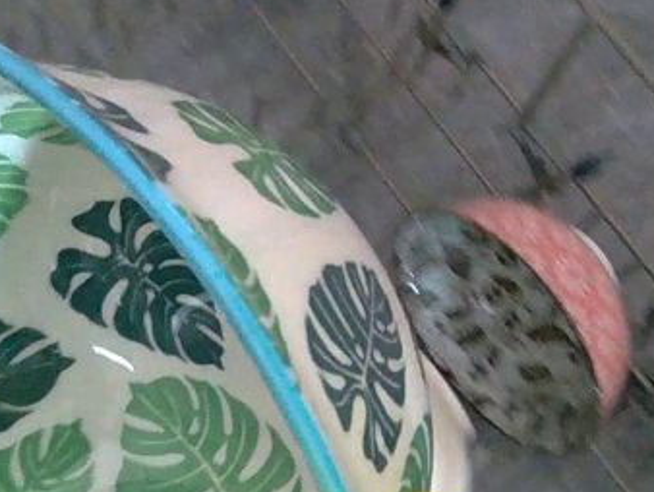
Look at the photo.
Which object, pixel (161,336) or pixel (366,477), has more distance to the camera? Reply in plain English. The farther one is pixel (161,336).
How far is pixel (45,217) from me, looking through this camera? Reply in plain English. Roughly 145 mm.
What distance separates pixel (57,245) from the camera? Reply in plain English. Approximately 149 mm.
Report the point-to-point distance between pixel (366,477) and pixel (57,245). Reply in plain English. Roughly 94 mm.
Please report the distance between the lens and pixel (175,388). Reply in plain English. 156 mm from the camera.
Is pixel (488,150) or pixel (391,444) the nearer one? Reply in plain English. The nearer one is pixel (391,444).
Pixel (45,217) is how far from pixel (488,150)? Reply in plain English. It's about 339 mm.
